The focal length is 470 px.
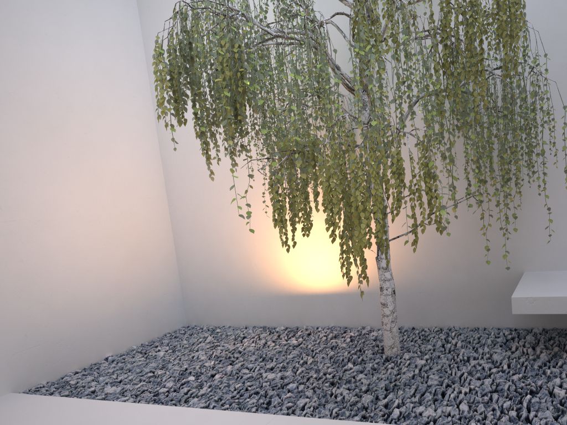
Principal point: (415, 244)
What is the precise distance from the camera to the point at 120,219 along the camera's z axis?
3868mm

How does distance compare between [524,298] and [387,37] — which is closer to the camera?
[387,37]

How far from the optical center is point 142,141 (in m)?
4.09

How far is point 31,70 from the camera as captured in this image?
3.28 meters

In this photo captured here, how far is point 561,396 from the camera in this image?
230 centimetres

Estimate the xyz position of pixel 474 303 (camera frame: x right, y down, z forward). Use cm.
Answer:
(46, 45, 348)

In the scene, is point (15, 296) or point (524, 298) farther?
point (15, 296)

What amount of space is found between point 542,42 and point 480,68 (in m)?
1.19

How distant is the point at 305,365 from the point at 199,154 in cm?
225

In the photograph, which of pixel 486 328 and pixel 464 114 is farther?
pixel 486 328

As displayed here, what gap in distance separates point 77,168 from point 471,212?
9.91ft

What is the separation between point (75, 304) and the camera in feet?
11.5

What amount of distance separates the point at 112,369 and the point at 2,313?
0.77m

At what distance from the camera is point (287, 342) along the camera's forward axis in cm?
358

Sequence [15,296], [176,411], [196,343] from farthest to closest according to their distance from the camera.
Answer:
[196,343] → [15,296] → [176,411]

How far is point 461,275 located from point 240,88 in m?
2.04

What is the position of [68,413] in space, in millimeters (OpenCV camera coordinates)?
(-1957, 969, 2657)

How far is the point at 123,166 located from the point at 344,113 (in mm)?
1983

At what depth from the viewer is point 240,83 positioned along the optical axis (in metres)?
2.06

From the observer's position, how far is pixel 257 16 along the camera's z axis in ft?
9.67

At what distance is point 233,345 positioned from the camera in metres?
3.71

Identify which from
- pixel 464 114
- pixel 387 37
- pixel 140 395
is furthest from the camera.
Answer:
pixel 140 395

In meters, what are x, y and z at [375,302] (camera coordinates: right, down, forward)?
(-0.31, 0.48, 3.76)
